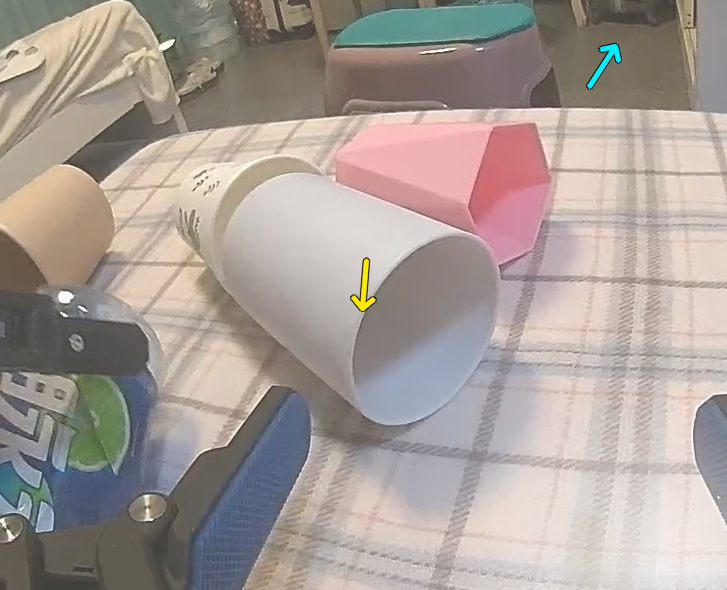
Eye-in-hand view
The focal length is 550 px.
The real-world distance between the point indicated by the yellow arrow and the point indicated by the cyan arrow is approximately 204 centimetres.
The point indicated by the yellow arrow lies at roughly 16 centimetres from the camera.
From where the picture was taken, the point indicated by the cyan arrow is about 174 centimetres away.
